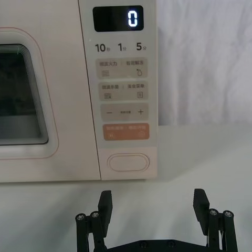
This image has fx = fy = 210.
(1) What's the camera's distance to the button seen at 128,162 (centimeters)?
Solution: Maybe 27.9 centimeters.
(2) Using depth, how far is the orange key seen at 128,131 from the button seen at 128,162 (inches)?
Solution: Somewhere around 1.8 inches.
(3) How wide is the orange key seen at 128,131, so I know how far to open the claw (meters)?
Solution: It measures about 0.022 meters.
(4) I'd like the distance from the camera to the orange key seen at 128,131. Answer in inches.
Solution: The camera is 10.3 inches from the orange key seen at 128,131.
